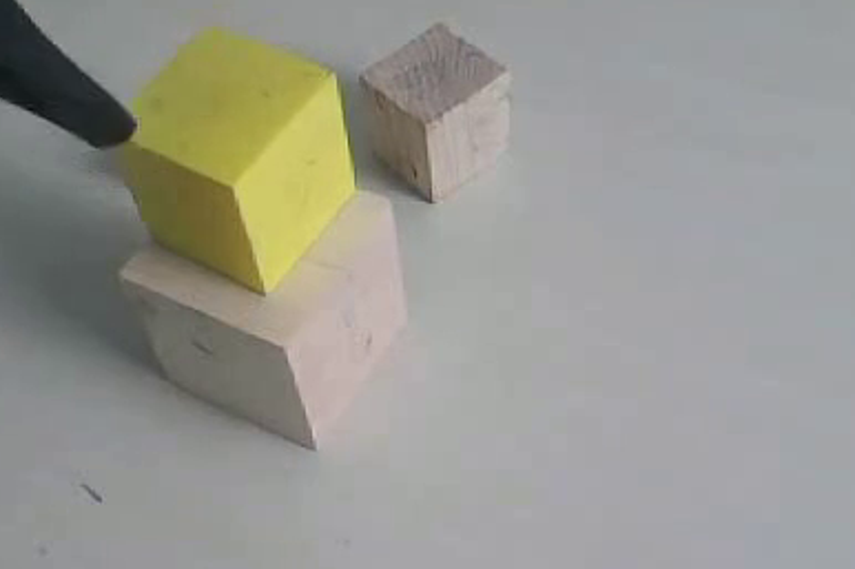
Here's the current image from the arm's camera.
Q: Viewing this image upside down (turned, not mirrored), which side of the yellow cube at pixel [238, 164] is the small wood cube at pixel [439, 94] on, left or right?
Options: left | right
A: left
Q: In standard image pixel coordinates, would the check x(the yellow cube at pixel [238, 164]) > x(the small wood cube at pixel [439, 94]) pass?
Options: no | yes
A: no
